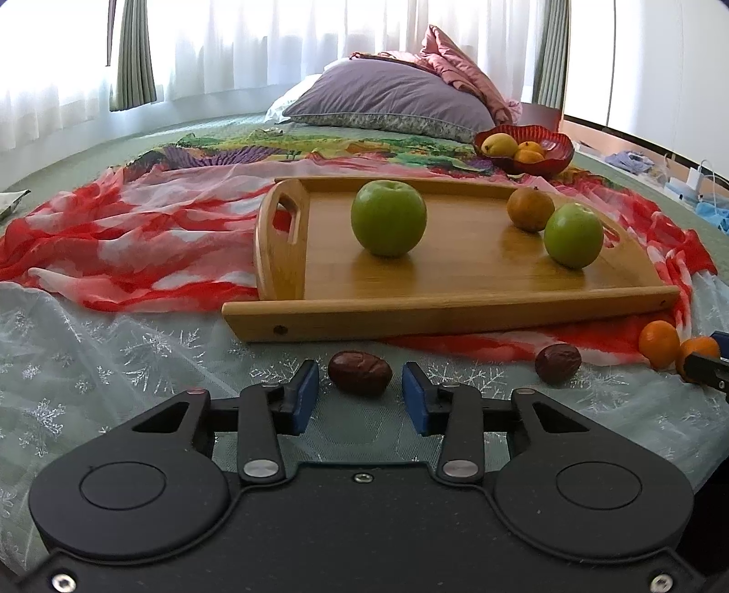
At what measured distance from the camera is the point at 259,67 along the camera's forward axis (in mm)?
1332

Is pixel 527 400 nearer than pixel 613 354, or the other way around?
pixel 527 400

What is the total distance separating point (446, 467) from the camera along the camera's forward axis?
0.061m

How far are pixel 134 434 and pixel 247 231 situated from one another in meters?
0.230

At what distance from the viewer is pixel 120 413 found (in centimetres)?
12.9

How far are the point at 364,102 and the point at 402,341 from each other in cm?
92.1

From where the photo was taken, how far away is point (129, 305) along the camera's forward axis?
0.196 metres

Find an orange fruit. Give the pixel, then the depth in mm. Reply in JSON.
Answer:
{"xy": [531, 211], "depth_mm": 302}

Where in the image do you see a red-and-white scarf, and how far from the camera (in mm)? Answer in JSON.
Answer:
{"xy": [137, 247], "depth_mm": 242}

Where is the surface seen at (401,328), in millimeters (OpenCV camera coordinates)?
(21, 22, 186)

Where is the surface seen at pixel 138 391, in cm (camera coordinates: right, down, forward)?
(-11.6, 5.4, 14.2)

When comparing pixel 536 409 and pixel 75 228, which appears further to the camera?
pixel 75 228

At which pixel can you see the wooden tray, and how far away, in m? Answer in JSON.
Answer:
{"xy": [456, 301], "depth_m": 0.184}

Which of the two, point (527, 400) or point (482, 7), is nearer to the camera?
point (527, 400)

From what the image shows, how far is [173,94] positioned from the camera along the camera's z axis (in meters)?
1.318

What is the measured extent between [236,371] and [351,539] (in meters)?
0.135

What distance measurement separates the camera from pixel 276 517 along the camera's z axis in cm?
4.7

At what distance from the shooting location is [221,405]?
91 millimetres

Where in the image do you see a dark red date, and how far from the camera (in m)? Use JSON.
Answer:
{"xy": [360, 373], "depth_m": 0.153}

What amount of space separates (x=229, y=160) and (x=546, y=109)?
5.730ft

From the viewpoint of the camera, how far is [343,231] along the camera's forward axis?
11.50 inches
